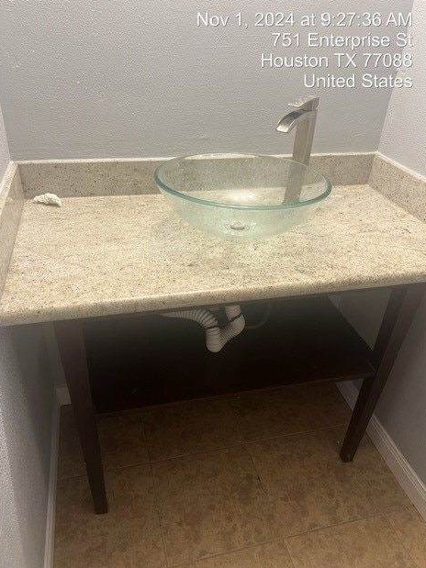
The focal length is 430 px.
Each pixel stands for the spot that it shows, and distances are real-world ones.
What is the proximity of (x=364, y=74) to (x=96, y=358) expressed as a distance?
108cm

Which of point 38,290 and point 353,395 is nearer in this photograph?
point 38,290

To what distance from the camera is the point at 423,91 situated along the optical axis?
1104 millimetres

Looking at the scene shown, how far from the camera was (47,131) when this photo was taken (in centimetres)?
105

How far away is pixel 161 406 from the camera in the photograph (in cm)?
106

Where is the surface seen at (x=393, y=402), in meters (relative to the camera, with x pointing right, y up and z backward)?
(0.58, -0.38, -1.37)

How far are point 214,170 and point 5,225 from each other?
58 centimetres

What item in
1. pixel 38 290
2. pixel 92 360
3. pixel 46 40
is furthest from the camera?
pixel 92 360

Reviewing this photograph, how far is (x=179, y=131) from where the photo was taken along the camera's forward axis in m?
1.14

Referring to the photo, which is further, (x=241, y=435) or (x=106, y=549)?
(x=241, y=435)

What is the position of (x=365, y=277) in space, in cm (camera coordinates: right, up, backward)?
(32, 1, -88)

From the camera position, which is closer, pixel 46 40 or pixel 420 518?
pixel 46 40

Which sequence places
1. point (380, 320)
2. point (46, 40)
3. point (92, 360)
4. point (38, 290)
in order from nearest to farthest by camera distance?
point (38, 290) → point (46, 40) → point (92, 360) → point (380, 320)

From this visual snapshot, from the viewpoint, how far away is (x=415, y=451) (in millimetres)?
1296

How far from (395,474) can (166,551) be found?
77 cm

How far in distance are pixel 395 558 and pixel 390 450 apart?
313mm

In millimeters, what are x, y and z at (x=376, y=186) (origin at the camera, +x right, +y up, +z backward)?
(505, 300, -1312)

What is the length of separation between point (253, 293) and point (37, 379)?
2.34ft

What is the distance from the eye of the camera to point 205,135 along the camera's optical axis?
1162mm

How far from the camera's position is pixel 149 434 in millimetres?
1477

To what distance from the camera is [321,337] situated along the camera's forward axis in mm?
1289

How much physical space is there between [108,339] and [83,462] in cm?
46

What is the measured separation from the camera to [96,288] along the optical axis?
791mm
